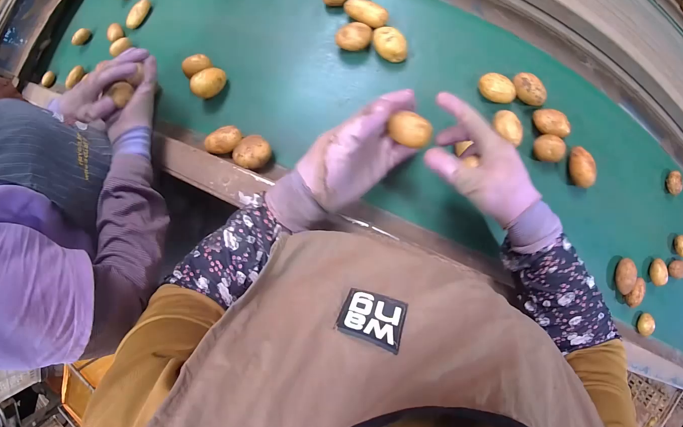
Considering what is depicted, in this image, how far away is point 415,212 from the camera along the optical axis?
15.93 inches

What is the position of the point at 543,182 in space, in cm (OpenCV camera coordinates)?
(29.7, -4.9, 38.9)

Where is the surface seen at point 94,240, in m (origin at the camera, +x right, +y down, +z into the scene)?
(-0.287, 0.027, 0.277)

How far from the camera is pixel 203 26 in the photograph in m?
0.424

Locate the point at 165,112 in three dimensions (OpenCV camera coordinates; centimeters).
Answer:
(-29.6, -17.3, 44.4)

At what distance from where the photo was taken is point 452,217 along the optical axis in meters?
0.401

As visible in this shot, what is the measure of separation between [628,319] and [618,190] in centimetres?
23.9

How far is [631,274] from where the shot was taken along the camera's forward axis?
330mm

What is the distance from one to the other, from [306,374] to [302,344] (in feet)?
0.059

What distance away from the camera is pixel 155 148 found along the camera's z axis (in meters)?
0.397

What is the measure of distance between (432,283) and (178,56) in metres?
0.516

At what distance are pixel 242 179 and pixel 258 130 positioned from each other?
0.092 meters

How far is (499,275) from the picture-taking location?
14.10 inches

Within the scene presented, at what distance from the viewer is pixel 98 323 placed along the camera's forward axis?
20.3 cm

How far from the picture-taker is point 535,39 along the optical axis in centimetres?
37.5

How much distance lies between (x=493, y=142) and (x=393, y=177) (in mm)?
156

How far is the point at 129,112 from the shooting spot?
1.047 feet

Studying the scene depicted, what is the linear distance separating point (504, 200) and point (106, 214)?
1.363 feet

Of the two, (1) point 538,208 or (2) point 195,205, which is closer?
(1) point 538,208
